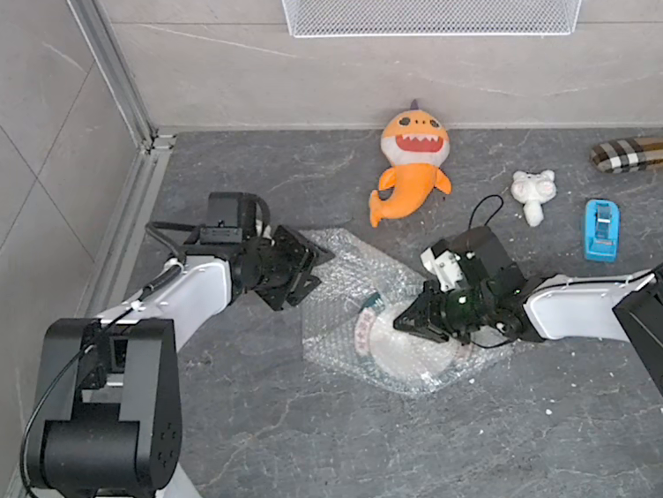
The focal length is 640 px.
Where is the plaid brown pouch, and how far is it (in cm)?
(632, 154), 114.2 cm
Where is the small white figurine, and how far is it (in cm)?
(533, 191), 109.3 cm
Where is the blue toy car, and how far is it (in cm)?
(604, 226), 104.1 cm
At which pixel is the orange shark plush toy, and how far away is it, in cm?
(414, 140), 110.0 cm
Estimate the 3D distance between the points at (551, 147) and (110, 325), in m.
0.875
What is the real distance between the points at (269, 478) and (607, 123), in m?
0.864
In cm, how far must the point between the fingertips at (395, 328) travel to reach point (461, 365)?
11.5
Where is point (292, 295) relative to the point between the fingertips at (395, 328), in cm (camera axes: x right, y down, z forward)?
-13.4, -6.5, -9.8
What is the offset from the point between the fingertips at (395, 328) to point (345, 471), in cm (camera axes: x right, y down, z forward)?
-6.2, 16.2, -11.3
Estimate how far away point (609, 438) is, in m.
0.868
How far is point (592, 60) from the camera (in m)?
1.143
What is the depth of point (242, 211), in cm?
78.2
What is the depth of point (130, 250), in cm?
108.2
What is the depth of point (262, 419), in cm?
88.3
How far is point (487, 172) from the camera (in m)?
1.166
